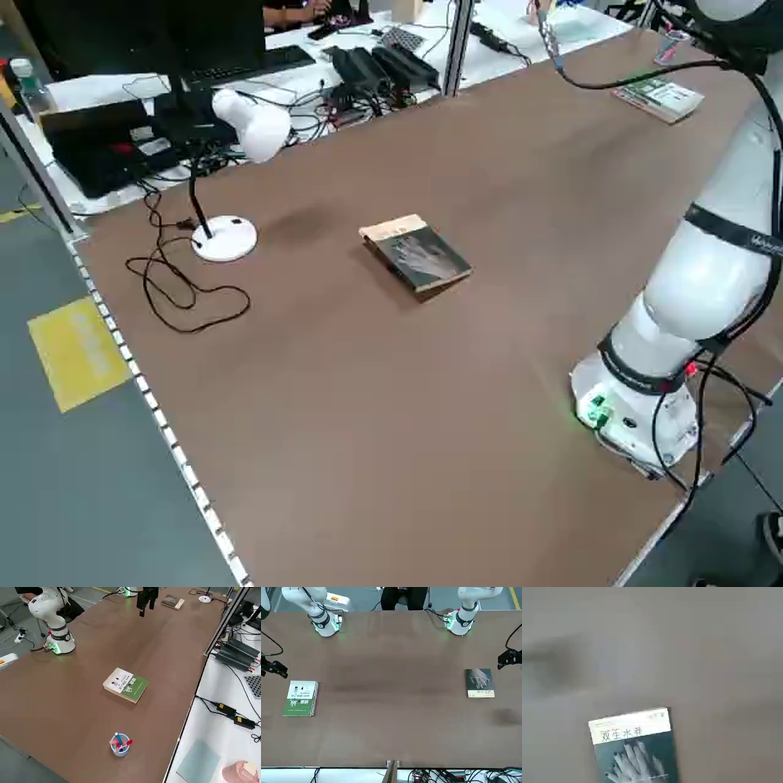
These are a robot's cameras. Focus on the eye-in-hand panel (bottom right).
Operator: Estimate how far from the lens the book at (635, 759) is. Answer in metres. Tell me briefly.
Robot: Close to 0.61 meters.
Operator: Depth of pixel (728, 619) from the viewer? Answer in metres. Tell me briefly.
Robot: Somewhere near 0.58 meters.
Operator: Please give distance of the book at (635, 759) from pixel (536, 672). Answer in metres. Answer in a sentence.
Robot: It comes to 0.28 meters.
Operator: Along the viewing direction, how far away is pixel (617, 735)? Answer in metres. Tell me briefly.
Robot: Looks like 0.60 meters.
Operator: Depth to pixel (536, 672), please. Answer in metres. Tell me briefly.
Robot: Around 0.64 meters.
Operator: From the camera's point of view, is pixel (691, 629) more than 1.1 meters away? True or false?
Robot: False
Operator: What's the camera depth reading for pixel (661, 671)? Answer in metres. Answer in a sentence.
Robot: It's roughly 0.61 meters from the lens.
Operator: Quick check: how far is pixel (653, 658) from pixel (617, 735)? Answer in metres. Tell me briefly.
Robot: approx 0.18 meters
